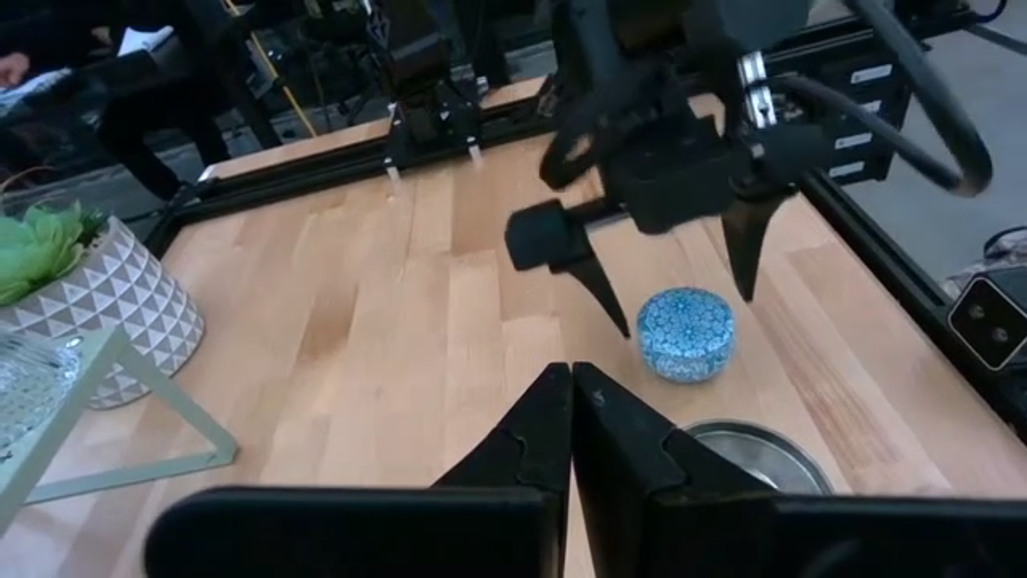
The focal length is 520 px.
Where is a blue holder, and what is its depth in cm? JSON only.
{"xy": [686, 320], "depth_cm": 34.9}
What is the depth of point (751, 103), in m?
0.249
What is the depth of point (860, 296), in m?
0.378
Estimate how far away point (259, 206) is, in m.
0.698
